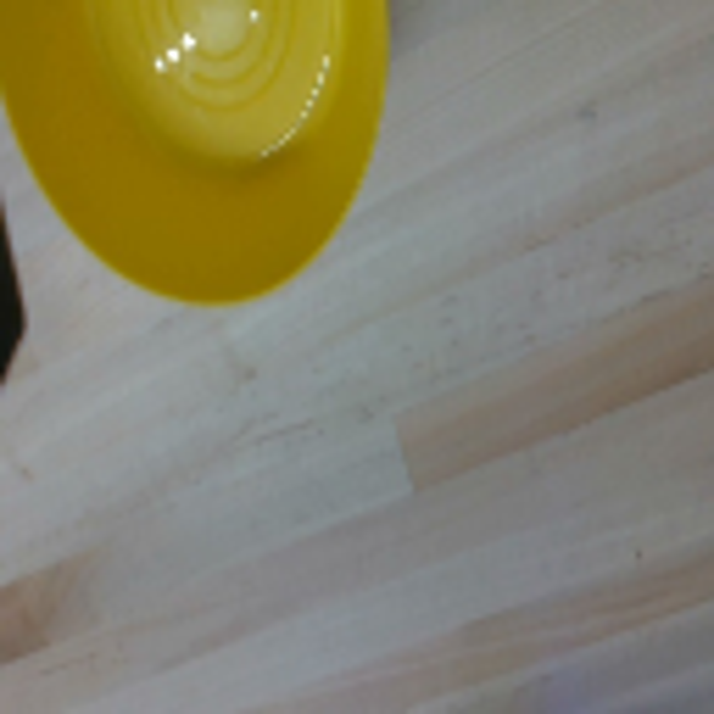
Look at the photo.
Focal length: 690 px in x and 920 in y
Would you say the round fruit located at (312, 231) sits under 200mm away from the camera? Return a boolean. I'd need a view that shows the round fruit, and this one doesn't.
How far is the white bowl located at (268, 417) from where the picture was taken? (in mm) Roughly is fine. I don't see the white bowl anywhere in the frame.
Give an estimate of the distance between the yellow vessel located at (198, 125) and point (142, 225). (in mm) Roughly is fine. It comes to 38mm.
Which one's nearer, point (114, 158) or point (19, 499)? Point (114, 158) is closer to the camera.
